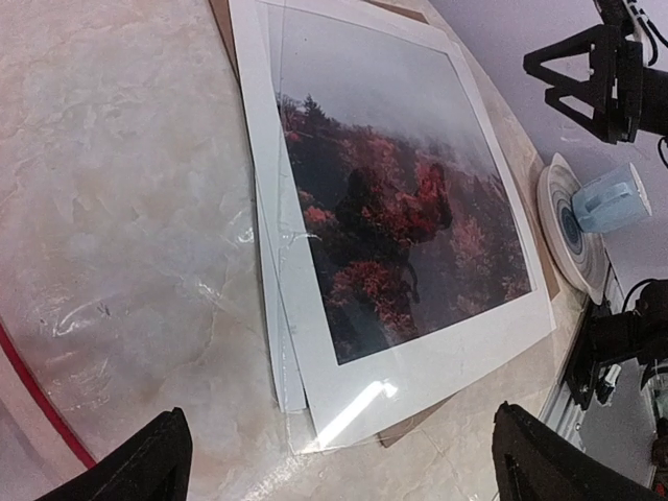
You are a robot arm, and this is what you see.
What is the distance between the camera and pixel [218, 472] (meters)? 0.164 m.
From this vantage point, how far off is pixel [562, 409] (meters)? 0.335 m.
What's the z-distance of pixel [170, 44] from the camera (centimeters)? 22.3 cm.
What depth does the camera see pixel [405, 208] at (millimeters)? 283 mm.
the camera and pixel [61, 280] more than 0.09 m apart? Yes.
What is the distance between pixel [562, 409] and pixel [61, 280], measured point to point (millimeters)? 465 mm.
